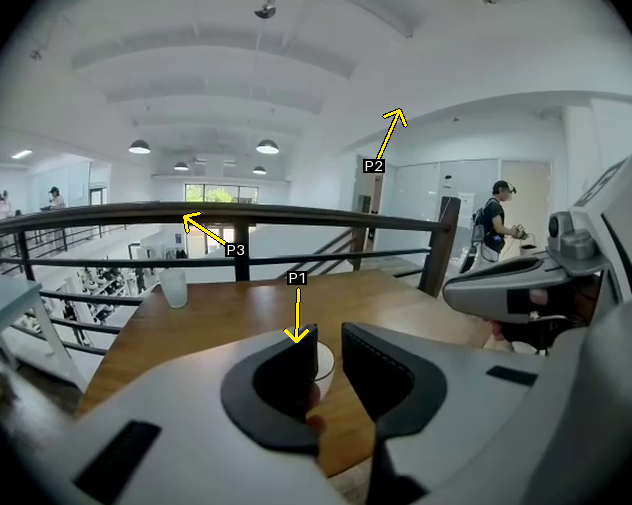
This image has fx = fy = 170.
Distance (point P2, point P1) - 2.49 m
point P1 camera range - 0.08 m
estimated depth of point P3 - 0.51 m
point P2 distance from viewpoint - 1.50 m
